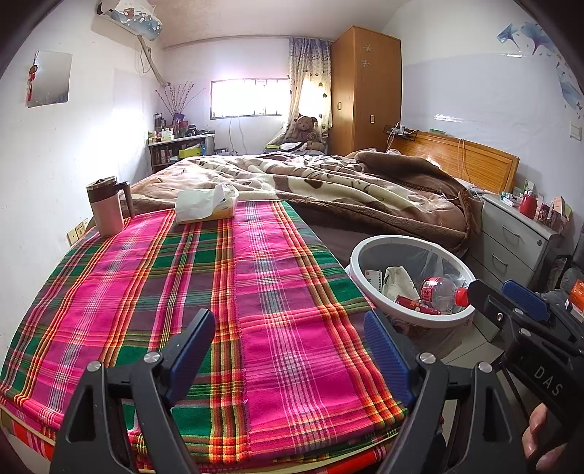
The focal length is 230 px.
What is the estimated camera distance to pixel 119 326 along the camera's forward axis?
0.698ft

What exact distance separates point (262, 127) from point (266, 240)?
261.5cm

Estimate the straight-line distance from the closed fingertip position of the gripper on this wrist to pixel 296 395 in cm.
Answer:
9.8

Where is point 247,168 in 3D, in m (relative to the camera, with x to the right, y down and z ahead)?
(-0.250, -0.501, 1.282)

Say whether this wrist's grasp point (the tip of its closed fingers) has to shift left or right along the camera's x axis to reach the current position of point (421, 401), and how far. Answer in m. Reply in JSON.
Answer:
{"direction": "right", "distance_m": 0.041}

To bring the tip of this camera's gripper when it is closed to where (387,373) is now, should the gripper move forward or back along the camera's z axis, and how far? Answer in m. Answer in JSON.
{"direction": "back", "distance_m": 0.052}

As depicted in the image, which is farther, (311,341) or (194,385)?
(311,341)

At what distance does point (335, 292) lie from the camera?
292 millimetres

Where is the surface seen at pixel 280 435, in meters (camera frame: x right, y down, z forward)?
(-0.006, 0.141, 0.131)

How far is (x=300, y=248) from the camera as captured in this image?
1.261ft

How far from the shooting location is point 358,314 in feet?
0.827

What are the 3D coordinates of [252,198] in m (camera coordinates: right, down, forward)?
(-0.120, -0.180, 0.735)

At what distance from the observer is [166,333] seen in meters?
0.220

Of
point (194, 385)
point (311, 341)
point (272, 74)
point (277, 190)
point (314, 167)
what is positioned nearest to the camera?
point (194, 385)

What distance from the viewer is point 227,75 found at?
2066 millimetres

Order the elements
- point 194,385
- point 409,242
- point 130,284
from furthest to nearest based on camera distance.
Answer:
point 409,242, point 130,284, point 194,385

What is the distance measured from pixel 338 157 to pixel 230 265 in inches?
63.39

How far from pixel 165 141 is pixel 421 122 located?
2.616 m

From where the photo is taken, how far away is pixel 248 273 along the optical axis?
0.323 metres

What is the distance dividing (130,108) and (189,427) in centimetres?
247.6

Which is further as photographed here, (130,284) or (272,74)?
(272,74)

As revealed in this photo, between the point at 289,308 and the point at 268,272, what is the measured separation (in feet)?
0.256

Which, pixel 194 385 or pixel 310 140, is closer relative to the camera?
pixel 194 385

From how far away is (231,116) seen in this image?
2.360 meters

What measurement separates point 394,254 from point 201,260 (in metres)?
0.369

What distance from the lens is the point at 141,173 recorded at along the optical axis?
6.225 ft

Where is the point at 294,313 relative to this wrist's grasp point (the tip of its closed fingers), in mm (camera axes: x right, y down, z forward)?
(7, 37, 126)
